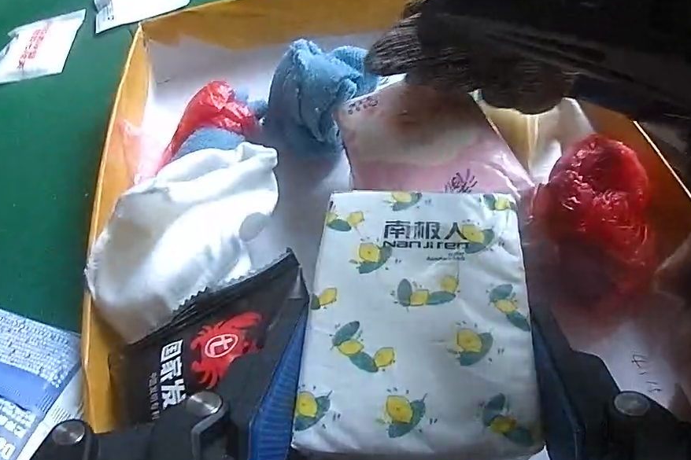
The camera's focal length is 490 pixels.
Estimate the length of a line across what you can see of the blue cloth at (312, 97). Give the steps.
Actual span ≈ 5.3 cm
Edges: (286, 143), (343, 46)
Span in pixels = √((343 - 286)² + (143 - 46)²) = 113 px
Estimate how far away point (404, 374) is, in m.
0.101
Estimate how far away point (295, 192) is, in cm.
21.6
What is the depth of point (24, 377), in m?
0.134
